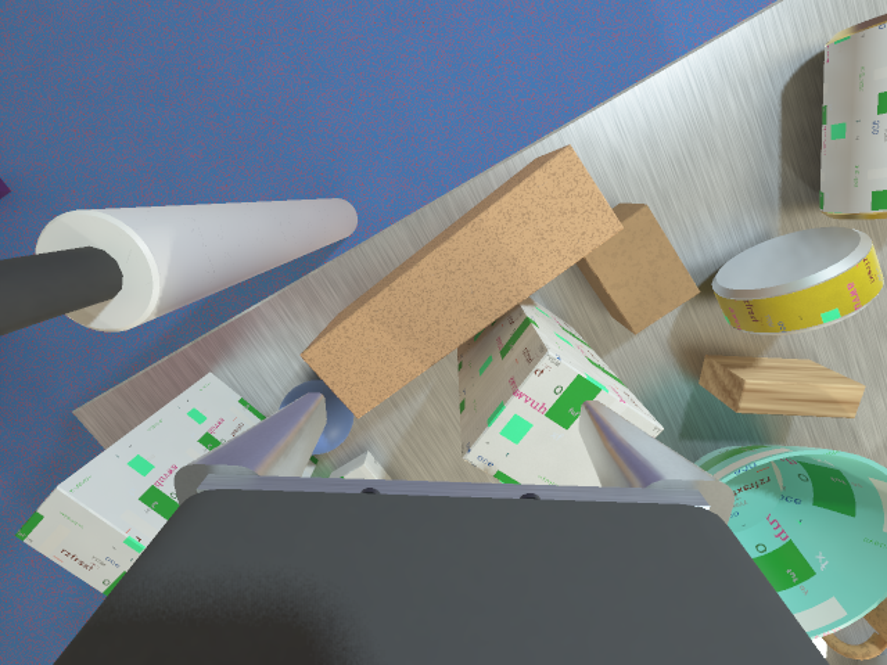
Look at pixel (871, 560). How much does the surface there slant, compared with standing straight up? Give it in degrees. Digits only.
28

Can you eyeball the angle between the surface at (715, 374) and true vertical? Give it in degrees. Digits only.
0

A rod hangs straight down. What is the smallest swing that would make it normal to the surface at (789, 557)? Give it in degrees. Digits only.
59

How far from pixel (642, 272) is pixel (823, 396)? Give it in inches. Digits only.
6.3

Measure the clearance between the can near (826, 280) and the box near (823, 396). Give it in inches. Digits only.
1.3

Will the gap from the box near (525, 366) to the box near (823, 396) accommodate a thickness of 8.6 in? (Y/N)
N

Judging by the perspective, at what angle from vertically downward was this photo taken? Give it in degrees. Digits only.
17

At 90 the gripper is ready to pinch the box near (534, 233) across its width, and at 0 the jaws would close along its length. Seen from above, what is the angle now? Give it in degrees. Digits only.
39

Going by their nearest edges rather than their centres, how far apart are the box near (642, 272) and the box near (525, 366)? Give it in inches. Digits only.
1.1

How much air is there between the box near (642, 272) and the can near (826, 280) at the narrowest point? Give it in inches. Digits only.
0.7

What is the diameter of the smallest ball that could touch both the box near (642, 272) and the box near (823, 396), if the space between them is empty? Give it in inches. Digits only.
2.8

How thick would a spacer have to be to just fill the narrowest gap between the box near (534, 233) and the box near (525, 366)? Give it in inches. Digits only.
0.2

